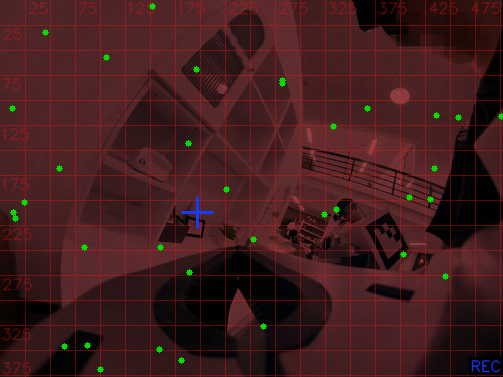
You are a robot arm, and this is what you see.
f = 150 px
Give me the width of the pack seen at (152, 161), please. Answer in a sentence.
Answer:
That'd be about 79 millimetres.
